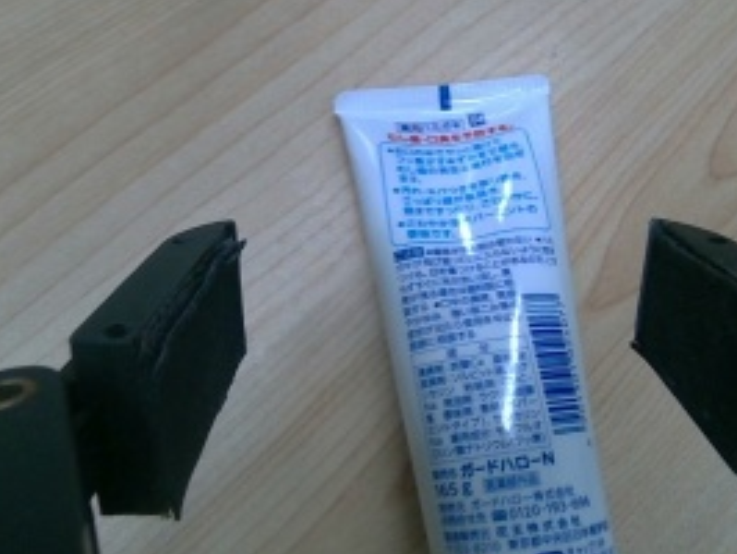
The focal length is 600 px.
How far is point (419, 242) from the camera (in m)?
0.148
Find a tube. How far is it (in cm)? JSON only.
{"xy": [472, 308], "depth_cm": 13.9}
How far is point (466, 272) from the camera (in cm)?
14.4
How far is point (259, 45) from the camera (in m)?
0.180
